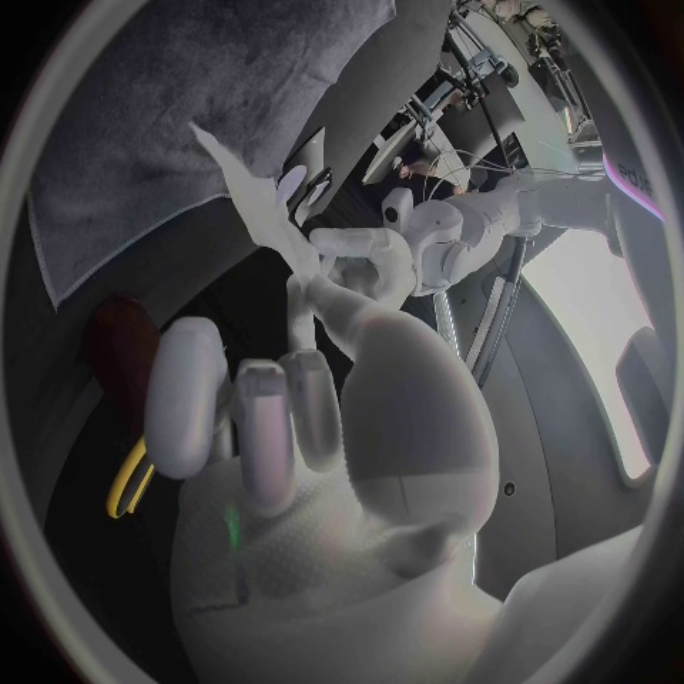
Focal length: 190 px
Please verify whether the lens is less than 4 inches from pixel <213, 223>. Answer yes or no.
no
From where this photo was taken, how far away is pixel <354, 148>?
approximately 17.8 inches
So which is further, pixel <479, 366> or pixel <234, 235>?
pixel <479, 366>
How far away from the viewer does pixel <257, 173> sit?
approximately 8.5 inches
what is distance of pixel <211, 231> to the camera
approximately 8.7 inches
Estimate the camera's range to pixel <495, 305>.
approximately 23.9 inches
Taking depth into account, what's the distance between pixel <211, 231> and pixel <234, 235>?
approximately 2.7 inches
